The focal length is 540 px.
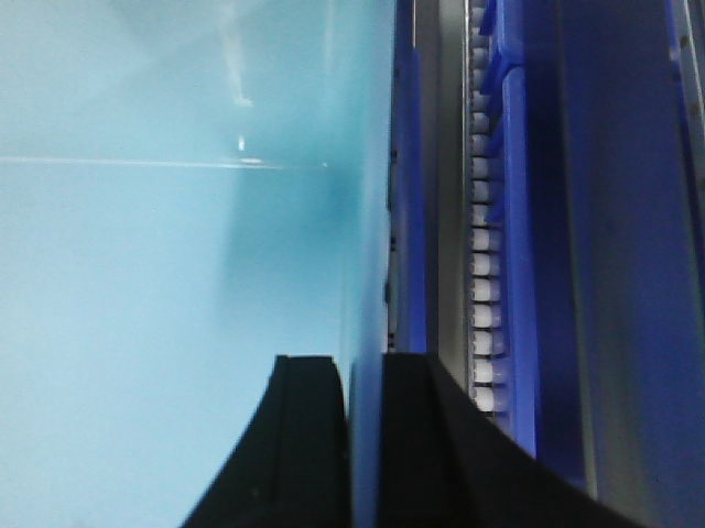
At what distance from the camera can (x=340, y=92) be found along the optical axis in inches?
8.83

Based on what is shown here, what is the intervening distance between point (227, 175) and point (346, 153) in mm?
58

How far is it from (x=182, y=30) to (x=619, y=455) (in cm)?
23.7

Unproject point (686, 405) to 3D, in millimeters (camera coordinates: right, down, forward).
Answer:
(120, 57, 196)

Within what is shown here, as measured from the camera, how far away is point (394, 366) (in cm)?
10.7

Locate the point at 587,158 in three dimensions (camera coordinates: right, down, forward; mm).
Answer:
(91, -33, 211)

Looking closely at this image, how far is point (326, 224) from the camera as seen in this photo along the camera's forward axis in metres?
0.259

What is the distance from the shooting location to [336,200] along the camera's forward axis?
0.878 feet

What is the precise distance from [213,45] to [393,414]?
7.45 inches

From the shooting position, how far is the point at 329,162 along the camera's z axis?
0.863 ft

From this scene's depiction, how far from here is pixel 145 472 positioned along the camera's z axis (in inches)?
8.53

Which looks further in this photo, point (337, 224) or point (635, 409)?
point (337, 224)

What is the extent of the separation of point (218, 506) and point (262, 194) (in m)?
0.196

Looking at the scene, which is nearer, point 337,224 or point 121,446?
point 121,446

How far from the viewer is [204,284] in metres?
0.231

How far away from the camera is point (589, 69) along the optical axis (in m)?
0.214

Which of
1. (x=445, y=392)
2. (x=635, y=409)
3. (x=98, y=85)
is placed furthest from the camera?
(x=98, y=85)

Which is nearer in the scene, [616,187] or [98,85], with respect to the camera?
[616,187]

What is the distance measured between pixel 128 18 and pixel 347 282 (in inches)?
5.74

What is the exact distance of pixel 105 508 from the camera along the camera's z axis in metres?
0.212

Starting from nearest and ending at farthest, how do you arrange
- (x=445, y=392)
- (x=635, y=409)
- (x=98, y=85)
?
(x=445, y=392), (x=635, y=409), (x=98, y=85)

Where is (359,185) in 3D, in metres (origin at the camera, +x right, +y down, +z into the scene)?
(0.004, -0.031, 0.276)

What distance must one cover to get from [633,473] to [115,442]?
19.5 centimetres
